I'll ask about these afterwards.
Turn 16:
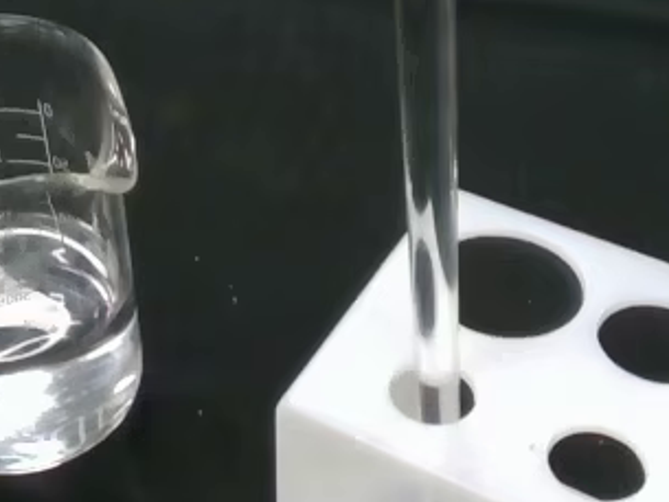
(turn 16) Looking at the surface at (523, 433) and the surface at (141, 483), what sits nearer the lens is the surface at (523, 433).
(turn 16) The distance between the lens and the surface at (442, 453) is 24 cm.
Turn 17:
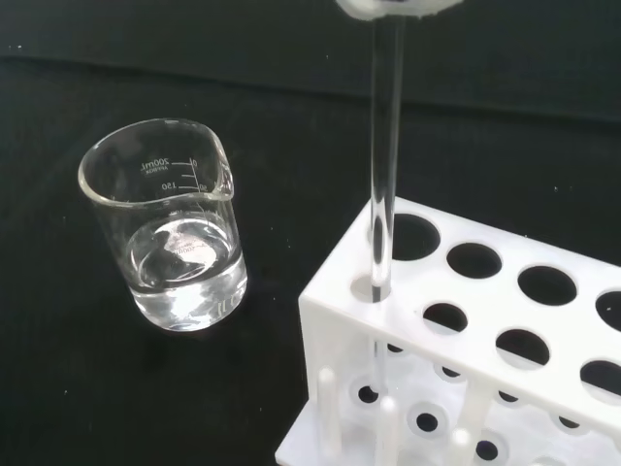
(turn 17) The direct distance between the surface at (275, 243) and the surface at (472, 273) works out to 16 cm.
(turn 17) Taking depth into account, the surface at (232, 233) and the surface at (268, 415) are 9 cm apart.
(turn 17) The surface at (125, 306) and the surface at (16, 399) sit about 7 cm from each other.
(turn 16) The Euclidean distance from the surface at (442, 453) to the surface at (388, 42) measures 27 cm.
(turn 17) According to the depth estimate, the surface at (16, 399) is 31 cm from the camera.
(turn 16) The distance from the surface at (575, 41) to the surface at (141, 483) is 24 cm.
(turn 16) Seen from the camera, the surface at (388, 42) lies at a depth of 48 cm.
